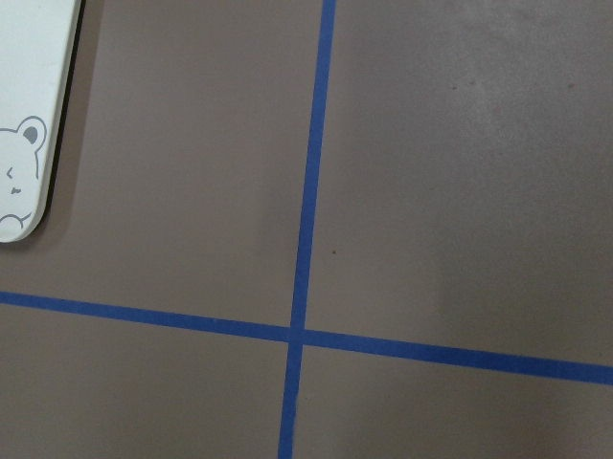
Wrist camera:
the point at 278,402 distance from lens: 29 cm.
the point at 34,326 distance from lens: 36 cm.
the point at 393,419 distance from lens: 27 cm.
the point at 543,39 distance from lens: 27 cm.
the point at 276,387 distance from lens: 29 cm.
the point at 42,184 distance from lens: 36 cm.
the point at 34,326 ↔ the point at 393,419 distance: 29 cm.
